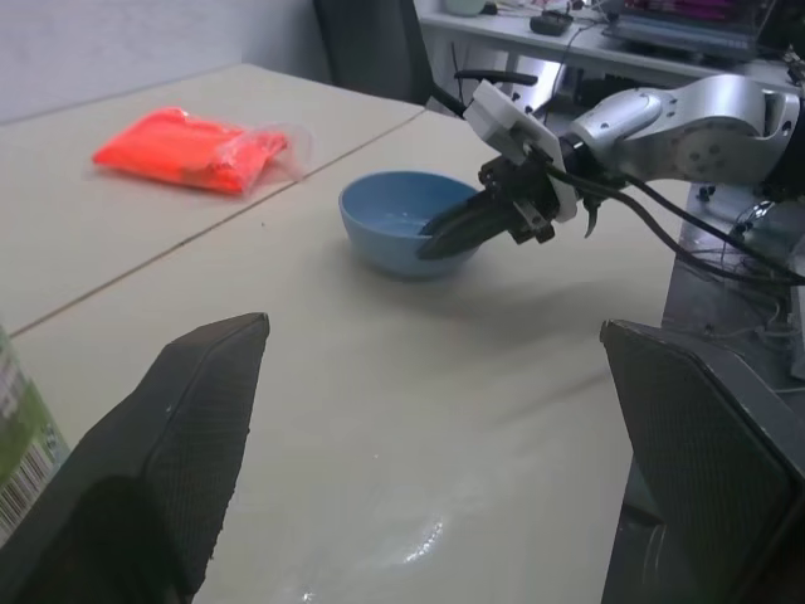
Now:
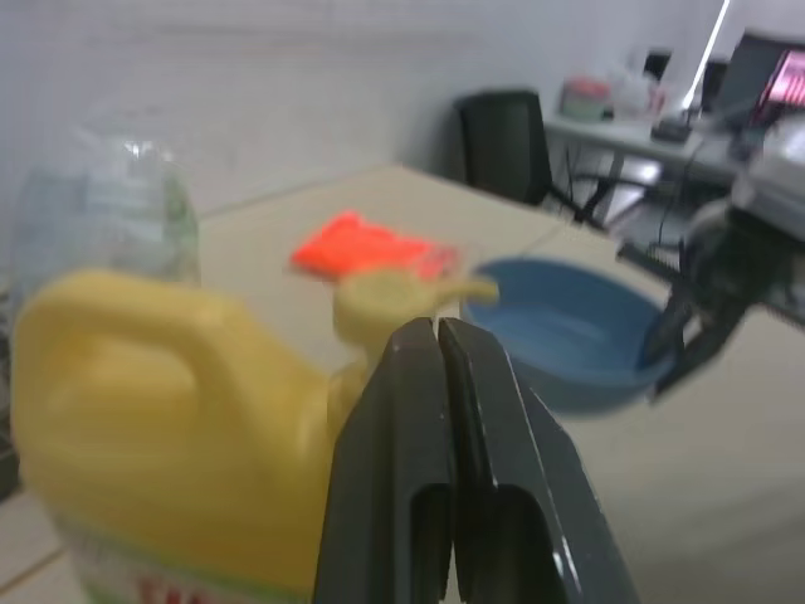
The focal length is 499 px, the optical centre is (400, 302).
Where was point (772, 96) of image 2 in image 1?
out of view
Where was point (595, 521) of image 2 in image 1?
on the gripper
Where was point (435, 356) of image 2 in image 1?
on the gripper
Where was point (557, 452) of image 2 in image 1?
on the gripper
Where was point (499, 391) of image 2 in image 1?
on the gripper
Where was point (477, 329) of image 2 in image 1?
on the gripper
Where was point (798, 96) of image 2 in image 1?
out of view
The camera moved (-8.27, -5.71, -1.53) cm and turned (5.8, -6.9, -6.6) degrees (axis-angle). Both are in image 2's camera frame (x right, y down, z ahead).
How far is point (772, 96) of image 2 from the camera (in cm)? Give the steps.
In image 1: out of view, so can't triangulate
Estimated depth ≈ 107.5 cm
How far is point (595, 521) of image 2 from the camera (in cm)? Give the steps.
In image 1: it moves with the camera, so can't triangulate
Estimated depth ≈ 5.7 cm
